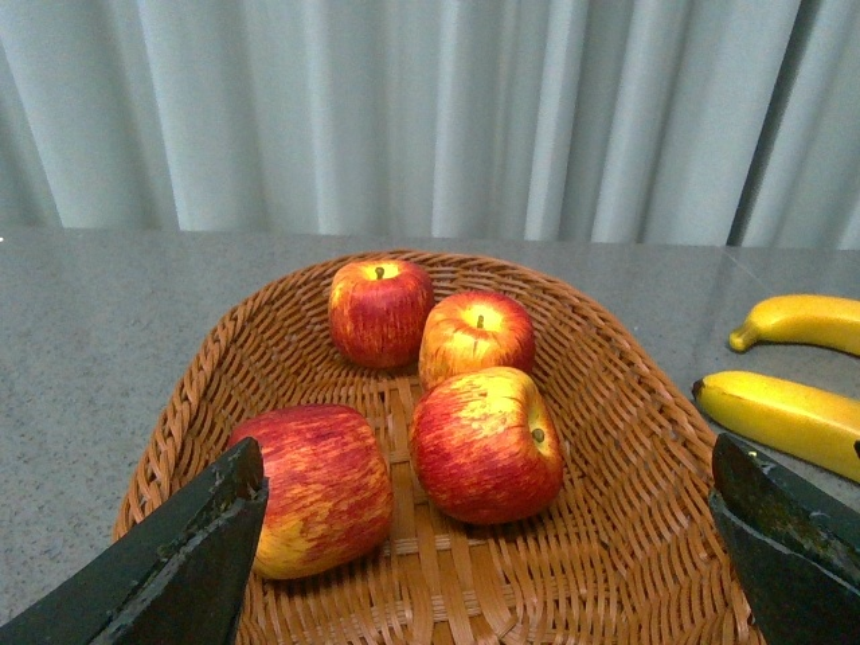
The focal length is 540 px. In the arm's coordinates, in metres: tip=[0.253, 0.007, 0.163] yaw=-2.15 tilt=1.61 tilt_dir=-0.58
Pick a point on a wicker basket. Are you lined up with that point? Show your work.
Wicker basket: pixel (633, 348)
Where the gripper would land if lowered straight down: below the picture
Gap right in the picture ≈ 0.104 m
Gap up in the picture ≈ 0.173 m
Picture right, in the arm's axes = (cos(yaw), sin(yaw)) = (cos(-2.15), sin(-2.15)) = (-0.547, -0.837)
Picture up, in the arm's axes = (-sin(yaw), cos(yaw)) = (0.837, -0.547)
Move = gap right * picture right + gap up * picture up = 0.104 * (-0.547, -0.837) + 0.173 * (0.837, -0.547) = (0.088, -0.182) m
Goal = tip + move = (0.253, 0.007) + (0.088, -0.182) = (0.341, -0.175) m
Distance to move = sqrt(0.088^2 + (-0.182)^2) = 0.202 m
Lined up (within 0.02 m)? 0.202 >= 0.02, so no
